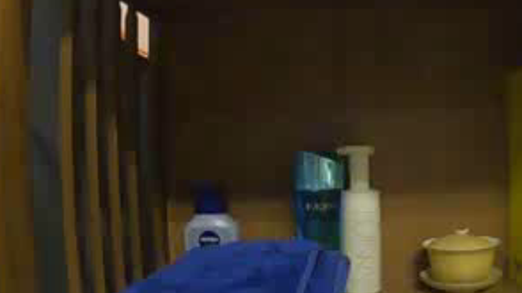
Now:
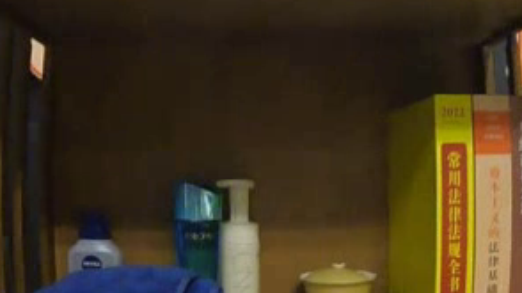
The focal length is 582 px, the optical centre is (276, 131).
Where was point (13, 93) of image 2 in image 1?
[124, 66]
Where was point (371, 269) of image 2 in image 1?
[495, 234]
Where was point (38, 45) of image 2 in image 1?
[143, 17]
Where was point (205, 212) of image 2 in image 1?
[325, 181]
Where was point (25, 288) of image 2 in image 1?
[142, 269]
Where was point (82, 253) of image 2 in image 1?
[199, 228]
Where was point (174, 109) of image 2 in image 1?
[289, 77]
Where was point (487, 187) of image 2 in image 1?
out of view
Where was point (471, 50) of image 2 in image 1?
out of view
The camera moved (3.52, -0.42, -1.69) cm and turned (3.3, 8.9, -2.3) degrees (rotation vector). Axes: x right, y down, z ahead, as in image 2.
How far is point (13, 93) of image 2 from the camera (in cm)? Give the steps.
Match in image 1: (124, 66)
Lens distortion: too large to triangulate
Depth by eye ≈ 56.4 cm
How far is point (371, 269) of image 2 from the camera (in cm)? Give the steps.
Match in image 1: (495, 234)
Lens distortion: too large to triangulate
Depth by eye ≈ 68.7 cm
